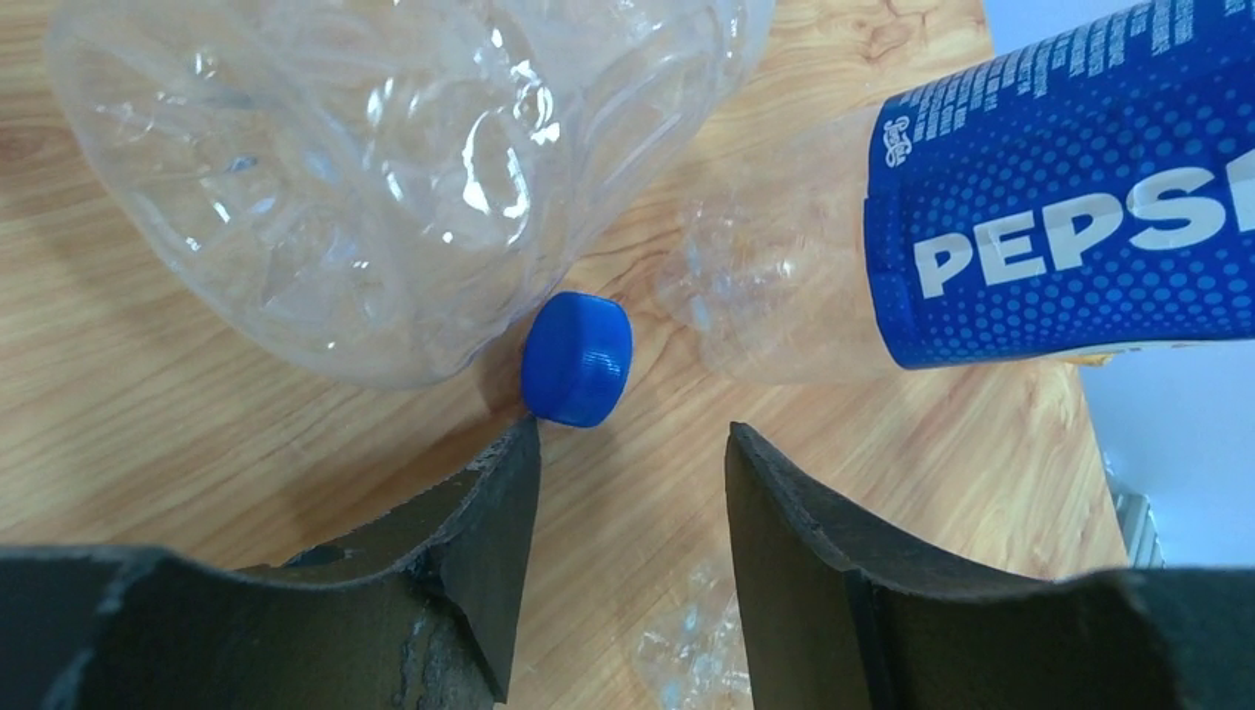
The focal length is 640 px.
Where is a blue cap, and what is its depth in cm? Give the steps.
Pixel: (577, 351)
Edges: (561, 423), (593, 295)
Span in the image = √((593 - 561)² + (423 - 295)²) = 132 px
Physical span ≈ 2.9 cm
Depth = focal length × physical span / span in the image = 640 × 2.9 / 132 = 14.1 cm
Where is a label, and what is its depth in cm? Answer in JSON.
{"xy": [1060, 213], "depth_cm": 10.9}
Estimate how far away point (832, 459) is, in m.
0.237
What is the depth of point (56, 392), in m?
0.099
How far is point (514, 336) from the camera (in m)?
0.154
